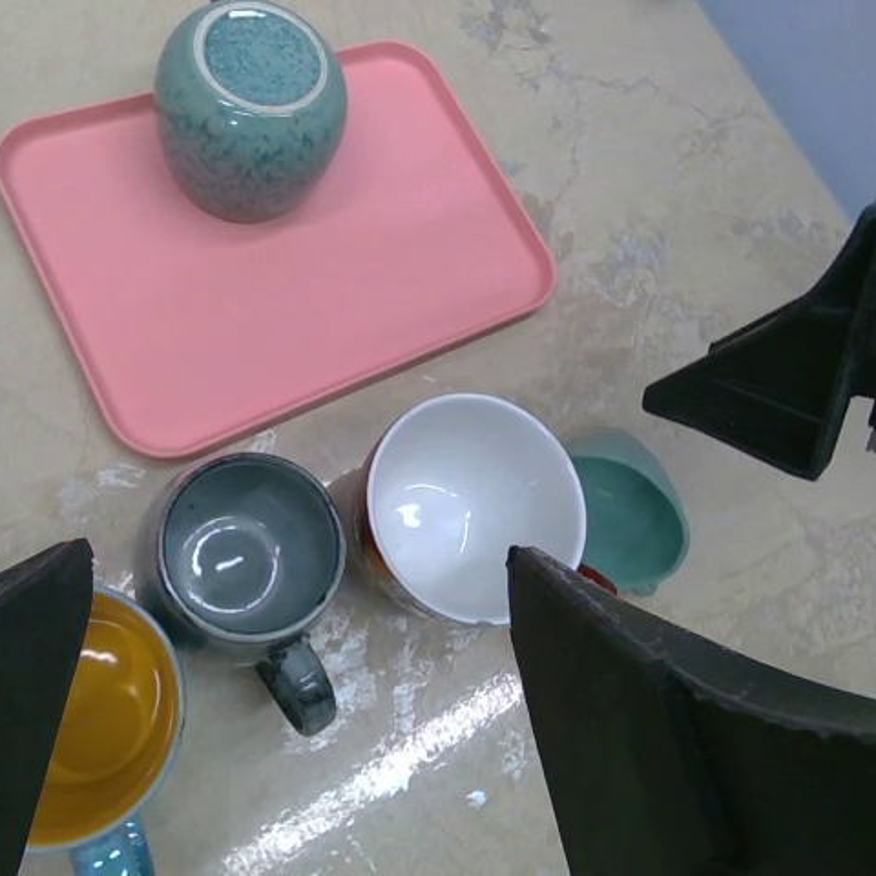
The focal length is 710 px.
### Which of the two gets the larger horizontal pixel coordinate, the teal cup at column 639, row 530 or the speckled green mug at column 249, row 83?
[a] the speckled green mug
[b] the teal cup
b

### Does the teal cup fall inside the right half of the frame?
[a] yes
[b] no
a

### If the speckled green mug were shoved to the left across the picture, would it head toward the edge or the middle?
[a] the edge
[b] the middle
a

### Treating the picture as a map oriented with south at the top, which is further south: the teal cup or the speckled green mug?
[a] the teal cup
[b] the speckled green mug
b

### Compared with the speckled green mug, does the teal cup have more room between it and the photo's bottom edge?
[a] no
[b] yes
a

